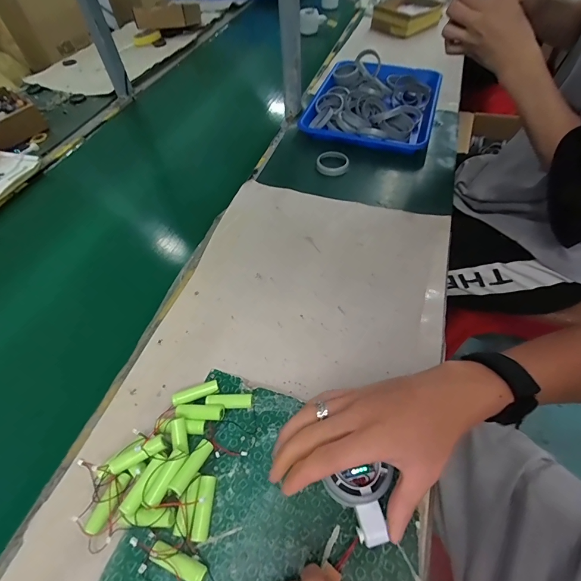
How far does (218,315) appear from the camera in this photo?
0.426 m

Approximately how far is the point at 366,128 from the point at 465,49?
0.179 meters

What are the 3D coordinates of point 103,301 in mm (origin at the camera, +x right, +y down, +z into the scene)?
(-389, 23, 693)

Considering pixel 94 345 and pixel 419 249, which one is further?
pixel 94 345

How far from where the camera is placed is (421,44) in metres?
0.874

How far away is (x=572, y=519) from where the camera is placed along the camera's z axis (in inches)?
15.93

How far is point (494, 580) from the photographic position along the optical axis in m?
0.408

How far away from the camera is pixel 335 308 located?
0.429 m

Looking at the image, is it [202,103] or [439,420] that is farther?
[202,103]

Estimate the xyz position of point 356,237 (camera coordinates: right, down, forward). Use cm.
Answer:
(9.6, -7.7, 48.5)

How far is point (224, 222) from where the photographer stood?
523 millimetres

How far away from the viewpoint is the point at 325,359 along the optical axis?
15.14 inches

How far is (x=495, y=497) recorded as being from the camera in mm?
453

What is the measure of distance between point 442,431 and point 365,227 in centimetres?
31.8

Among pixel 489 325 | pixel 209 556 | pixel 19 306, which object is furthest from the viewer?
pixel 489 325

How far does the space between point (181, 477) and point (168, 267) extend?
55.6 cm

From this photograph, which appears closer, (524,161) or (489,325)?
(524,161)

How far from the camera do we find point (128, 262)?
2.357 ft

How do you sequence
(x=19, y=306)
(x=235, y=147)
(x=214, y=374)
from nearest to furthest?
(x=214, y=374)
(x=19, y=306)
(x=235, y=147)

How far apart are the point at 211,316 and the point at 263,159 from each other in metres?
0.355

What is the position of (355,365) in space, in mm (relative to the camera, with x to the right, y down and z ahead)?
(74, 85, 378)

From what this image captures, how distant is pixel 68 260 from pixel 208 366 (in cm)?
46.0

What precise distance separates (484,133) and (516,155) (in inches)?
23.90
